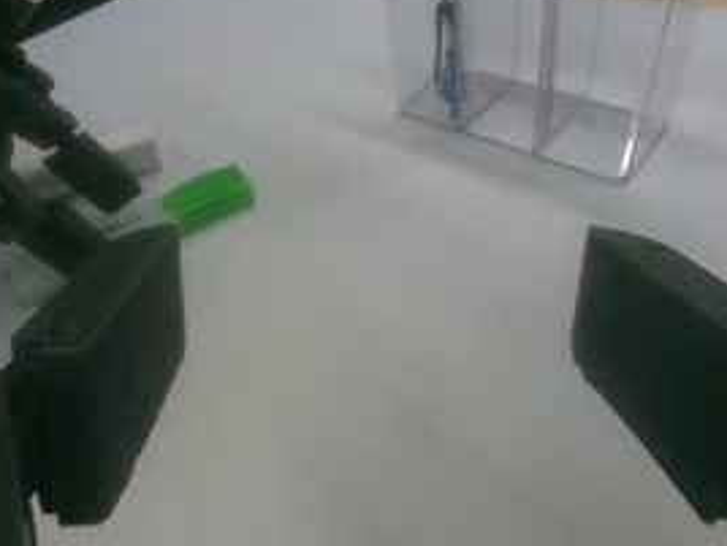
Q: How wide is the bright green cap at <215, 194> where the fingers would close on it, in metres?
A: Roughly 0.022 metres.
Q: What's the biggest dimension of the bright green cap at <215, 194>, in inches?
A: It measures roughly 1.5 inches.
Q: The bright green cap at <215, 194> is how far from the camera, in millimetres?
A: That's 281 millimetres.
